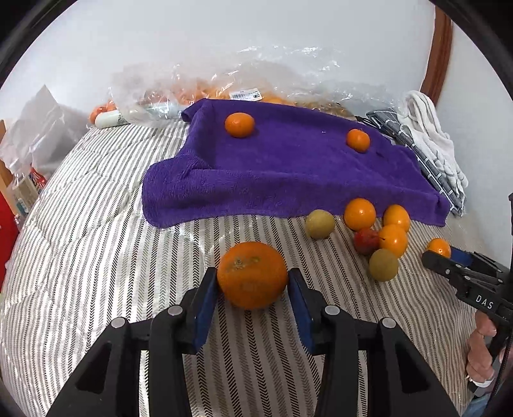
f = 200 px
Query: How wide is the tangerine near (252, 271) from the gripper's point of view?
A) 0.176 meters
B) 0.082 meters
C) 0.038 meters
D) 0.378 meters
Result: C
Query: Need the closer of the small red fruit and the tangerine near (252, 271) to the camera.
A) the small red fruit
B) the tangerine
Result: B
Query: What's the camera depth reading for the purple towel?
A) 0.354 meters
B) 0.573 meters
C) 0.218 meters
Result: C
